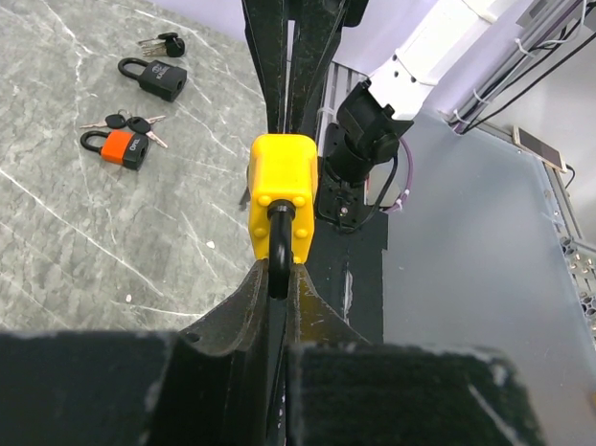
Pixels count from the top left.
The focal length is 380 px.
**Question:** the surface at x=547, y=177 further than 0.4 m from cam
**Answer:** Yes.

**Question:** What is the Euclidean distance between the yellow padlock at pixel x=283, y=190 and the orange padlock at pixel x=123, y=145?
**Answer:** Roughly 0.377 m.

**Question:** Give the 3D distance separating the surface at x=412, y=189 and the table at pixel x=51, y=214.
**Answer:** Approximately 0.507 m.

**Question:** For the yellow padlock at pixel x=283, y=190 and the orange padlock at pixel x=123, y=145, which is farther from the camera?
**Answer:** That would be the orange padlock.

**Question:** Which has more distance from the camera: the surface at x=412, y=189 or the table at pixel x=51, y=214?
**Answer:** The surface at x=412, y=189, I'd say.

